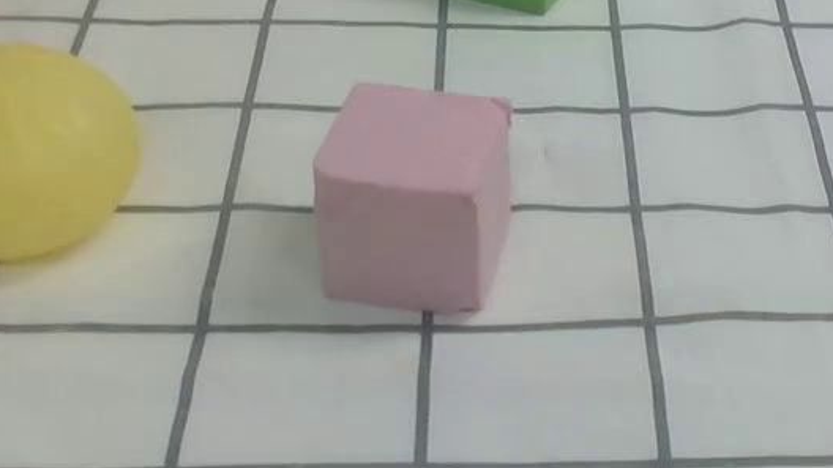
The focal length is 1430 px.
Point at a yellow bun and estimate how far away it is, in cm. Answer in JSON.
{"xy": [0, 152], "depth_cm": 29.4}
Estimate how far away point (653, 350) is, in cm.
30.0
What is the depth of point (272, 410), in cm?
28.6
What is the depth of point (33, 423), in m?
0.28
